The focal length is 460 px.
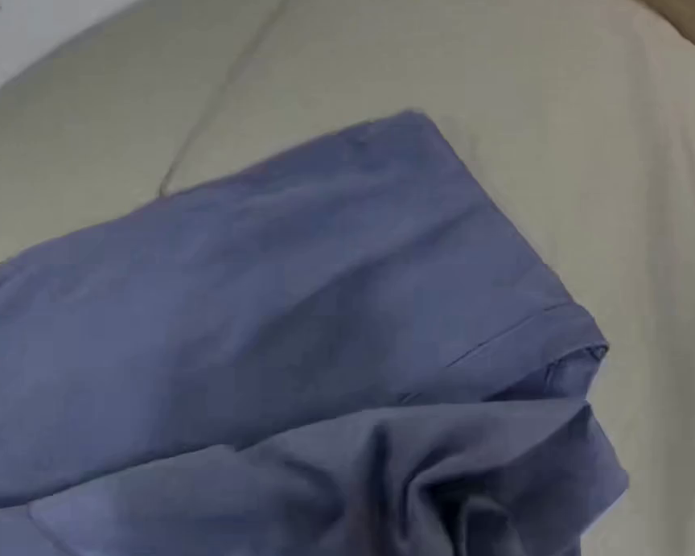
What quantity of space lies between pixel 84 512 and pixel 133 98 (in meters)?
0.348

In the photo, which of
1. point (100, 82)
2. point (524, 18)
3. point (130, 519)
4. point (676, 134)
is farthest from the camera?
point (100, 82)

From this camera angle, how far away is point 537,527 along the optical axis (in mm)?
138

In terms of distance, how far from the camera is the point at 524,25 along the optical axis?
299mm

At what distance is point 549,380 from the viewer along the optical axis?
14.4cm

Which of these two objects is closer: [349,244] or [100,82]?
[349,244]

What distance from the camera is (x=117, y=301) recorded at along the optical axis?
0.224 m

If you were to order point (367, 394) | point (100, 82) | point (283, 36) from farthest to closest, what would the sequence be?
point (100, 82) > point (283, 36) > point (367, 394)

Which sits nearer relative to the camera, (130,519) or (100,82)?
(130,519)

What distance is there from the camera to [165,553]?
17.1 centimetres

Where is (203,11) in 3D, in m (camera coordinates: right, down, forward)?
(-0.177, -0.329, 0.490)

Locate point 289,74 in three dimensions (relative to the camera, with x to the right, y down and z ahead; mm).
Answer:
(-44, -150, 317)

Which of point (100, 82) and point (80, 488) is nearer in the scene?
point (80, 488)

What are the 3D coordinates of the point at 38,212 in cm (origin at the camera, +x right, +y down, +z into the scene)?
(-25.1, -6.4, 32.2)

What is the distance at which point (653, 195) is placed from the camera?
7.24 inches

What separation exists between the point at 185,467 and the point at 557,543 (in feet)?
0.523

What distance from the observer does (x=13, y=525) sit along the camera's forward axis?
0.200 metres

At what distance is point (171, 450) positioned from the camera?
0.563 ft

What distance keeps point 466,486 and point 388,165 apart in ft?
0.499

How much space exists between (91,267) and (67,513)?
140mm

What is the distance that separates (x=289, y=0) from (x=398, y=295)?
39.5cm

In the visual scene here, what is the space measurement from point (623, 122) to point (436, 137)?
0.106 m

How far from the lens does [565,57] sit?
0.264m
